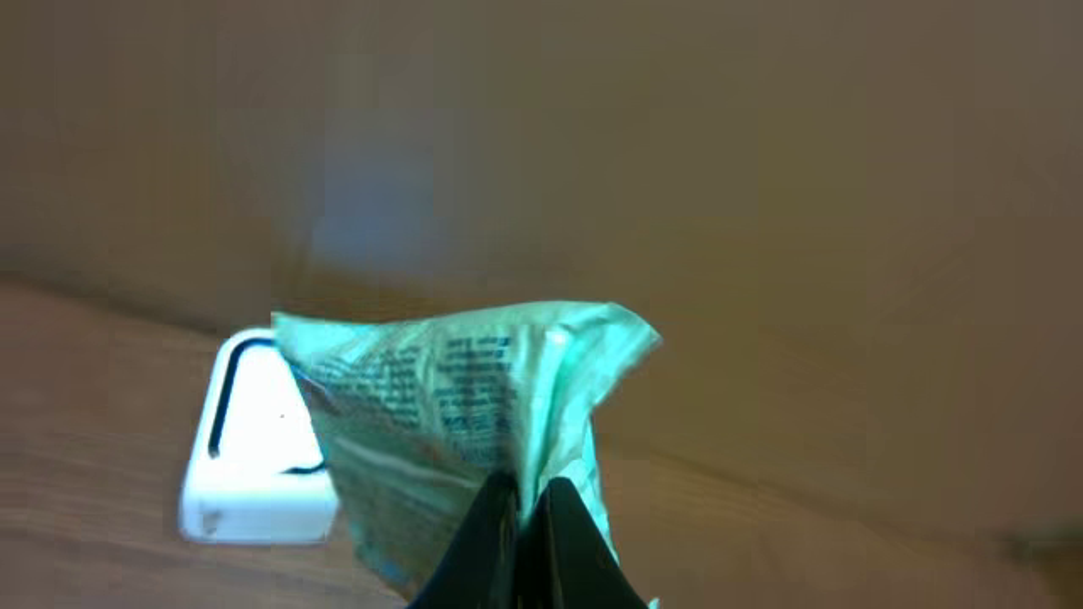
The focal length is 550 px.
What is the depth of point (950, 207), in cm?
31.8
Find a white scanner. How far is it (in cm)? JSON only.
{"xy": [254, 457], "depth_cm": 33.3}
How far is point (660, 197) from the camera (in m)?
0.329
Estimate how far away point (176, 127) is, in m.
0.326
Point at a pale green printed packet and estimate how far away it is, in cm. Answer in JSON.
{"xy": [457, 422], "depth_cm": 9.5}
